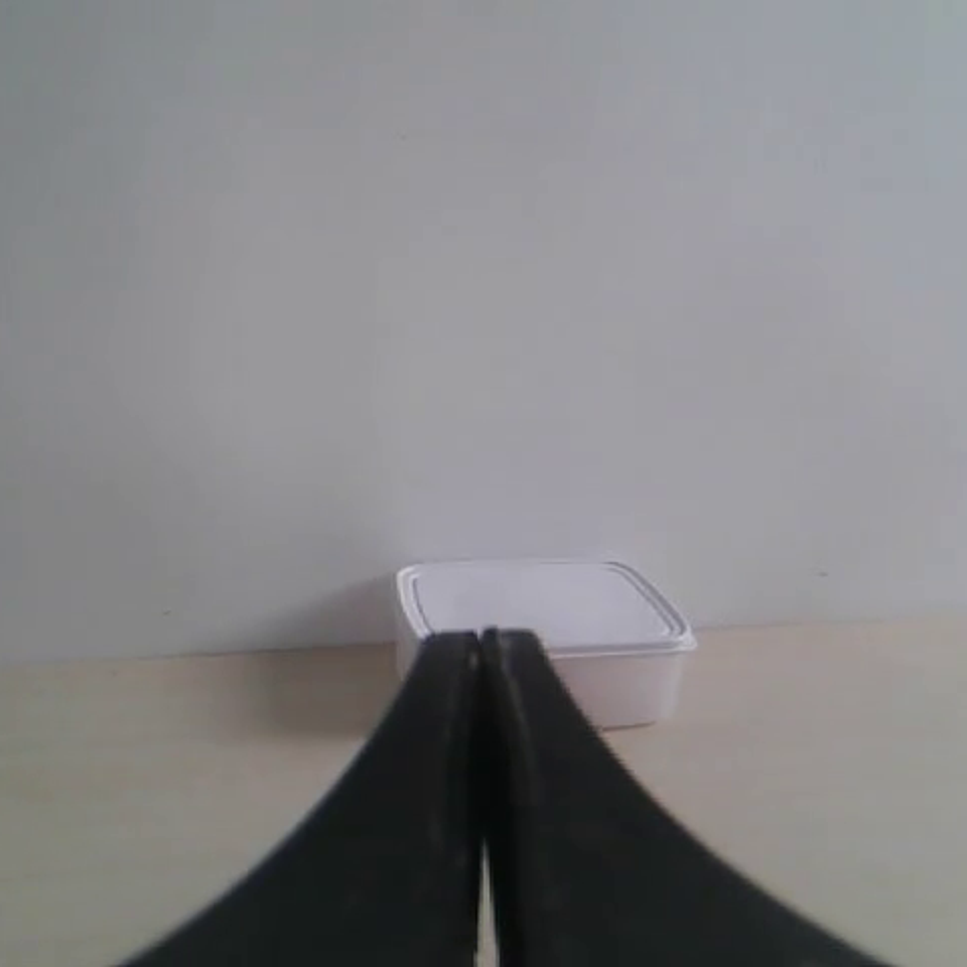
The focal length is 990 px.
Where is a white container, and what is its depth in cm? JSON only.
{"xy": [607, 633], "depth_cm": 62.6}
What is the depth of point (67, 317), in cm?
59.4
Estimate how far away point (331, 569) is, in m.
0.70
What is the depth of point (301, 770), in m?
0.58
